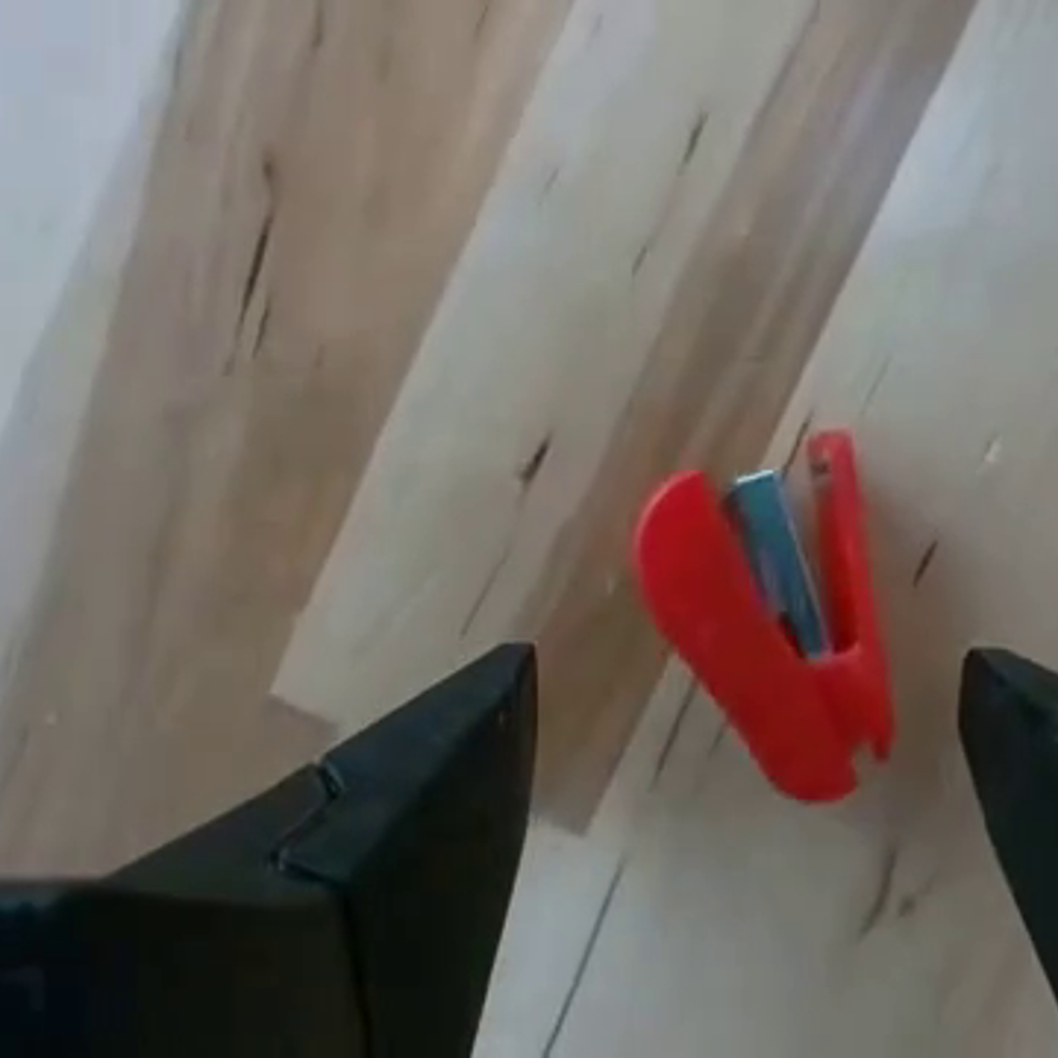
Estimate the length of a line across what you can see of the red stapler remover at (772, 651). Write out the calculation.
Actual size ≈ 3.6 cm
Opposite edges: (739, 482), (802, 799)
Size in the image = √((802 − 739)² + (799 − 482)²) = 323 px
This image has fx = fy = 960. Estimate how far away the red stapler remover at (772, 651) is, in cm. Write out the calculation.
Distance = focal length × actual size ÷ size in the image = 960 × 3.6 ÷ 323 = 10.7 cm
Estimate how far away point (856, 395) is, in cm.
11.8
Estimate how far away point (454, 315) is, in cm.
11.7
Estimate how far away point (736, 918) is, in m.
0.123
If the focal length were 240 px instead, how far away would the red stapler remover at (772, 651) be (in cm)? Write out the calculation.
Distance = focal length × actual size ÷ size in the image = 240 × 3.6 ÷ 323 = 2.7 cm
